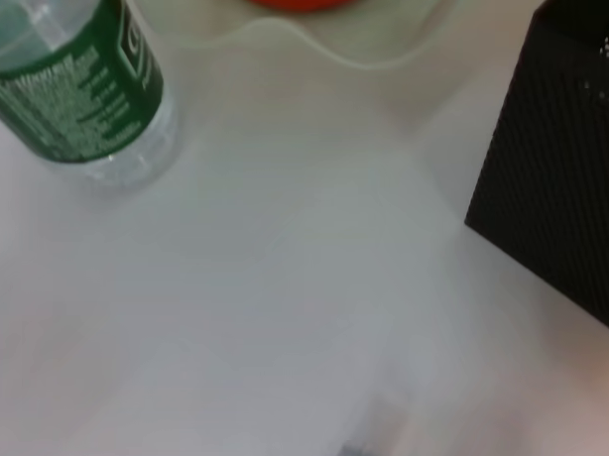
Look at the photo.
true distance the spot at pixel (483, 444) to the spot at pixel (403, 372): 0.03 meters.
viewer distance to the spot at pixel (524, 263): 0.21 meters.
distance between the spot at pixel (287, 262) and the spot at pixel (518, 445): 0.10 meters.
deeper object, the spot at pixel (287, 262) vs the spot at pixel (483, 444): The spot at pixel (287, 262).
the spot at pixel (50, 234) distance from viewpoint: 0.24 meters.
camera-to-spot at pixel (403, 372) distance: 0.21 meters.
